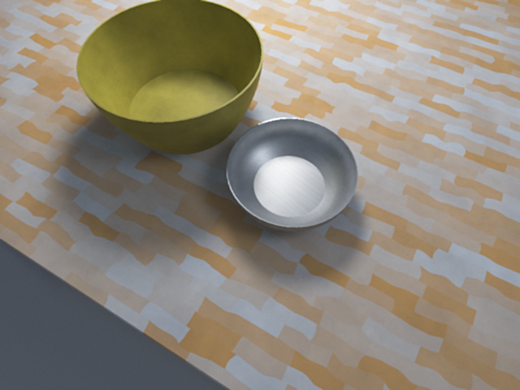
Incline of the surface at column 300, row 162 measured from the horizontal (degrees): 1
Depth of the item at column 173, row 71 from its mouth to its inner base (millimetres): 109
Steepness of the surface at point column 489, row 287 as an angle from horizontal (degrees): 0
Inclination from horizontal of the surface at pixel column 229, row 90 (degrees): 0
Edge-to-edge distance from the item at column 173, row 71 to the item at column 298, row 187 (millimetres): 20
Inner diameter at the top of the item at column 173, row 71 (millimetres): 253
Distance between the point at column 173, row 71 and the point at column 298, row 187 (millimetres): 320
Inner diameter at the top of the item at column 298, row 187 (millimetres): 176
